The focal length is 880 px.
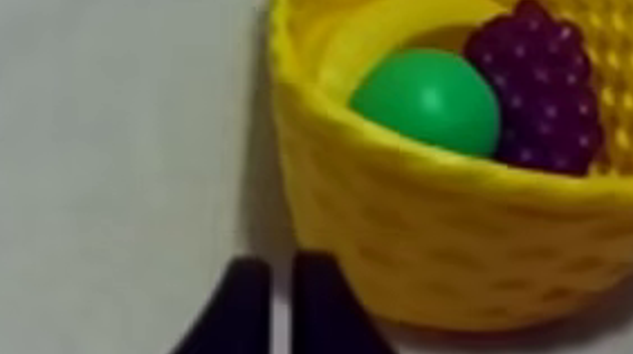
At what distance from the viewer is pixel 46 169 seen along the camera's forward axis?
1.171 ft

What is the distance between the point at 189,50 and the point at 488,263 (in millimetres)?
203

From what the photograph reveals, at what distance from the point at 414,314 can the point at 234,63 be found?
162 mm

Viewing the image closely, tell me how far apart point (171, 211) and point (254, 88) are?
8.4cm

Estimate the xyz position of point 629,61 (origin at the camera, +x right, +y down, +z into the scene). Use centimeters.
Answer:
(14.4, -5.1, 38.2)

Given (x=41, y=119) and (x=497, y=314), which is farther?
(x=41, y=119)

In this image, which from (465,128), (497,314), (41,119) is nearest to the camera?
(497,314)

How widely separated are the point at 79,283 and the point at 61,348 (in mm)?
30

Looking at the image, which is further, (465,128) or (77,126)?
(77,126)

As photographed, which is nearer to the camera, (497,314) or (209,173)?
(497,314)

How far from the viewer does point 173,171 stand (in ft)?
1.21

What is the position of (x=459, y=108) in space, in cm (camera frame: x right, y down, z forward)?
(5.6, -2.7, 34.1)

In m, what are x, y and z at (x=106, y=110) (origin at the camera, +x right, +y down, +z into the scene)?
(-0.094, -0.029, 0.384)

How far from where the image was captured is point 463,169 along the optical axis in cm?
24.3

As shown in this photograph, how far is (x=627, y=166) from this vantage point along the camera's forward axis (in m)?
0.37

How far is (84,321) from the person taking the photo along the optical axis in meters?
0.31

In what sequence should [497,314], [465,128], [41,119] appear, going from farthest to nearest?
[41,119], [465,128], [497,314]

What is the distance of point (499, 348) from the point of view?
0.33m

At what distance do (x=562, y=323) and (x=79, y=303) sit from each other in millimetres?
191

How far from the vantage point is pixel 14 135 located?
1.199ft

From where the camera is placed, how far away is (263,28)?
17.29 inches

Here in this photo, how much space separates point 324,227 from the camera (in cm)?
30.4

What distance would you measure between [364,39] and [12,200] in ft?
0.57
